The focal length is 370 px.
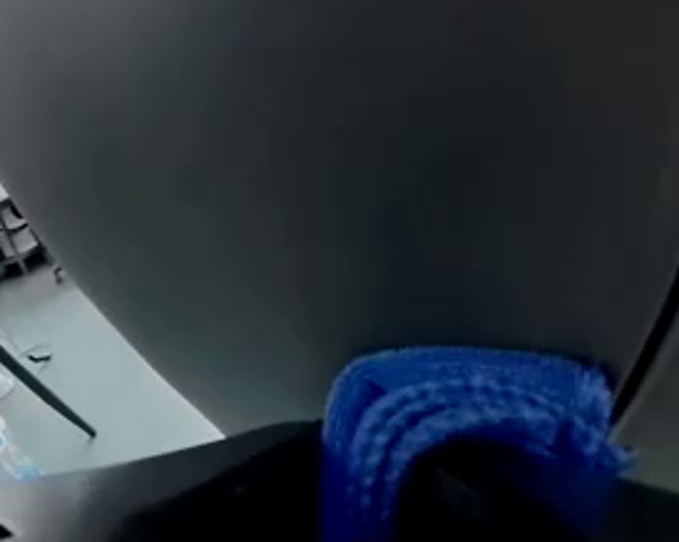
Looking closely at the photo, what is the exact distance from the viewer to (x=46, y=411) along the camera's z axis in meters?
1.24

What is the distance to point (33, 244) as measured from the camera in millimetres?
3211

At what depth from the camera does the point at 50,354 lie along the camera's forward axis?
1612mm

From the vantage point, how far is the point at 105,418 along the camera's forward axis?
1166 millimetres

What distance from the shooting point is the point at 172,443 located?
1.02 meters

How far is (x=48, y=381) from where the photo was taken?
4.648ft

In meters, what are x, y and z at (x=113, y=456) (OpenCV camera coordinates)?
(-0.688, 0.566, 1.011)

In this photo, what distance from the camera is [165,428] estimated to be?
3.551ft

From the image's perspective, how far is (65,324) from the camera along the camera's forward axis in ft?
6.19

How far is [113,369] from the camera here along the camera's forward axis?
1.42 meters
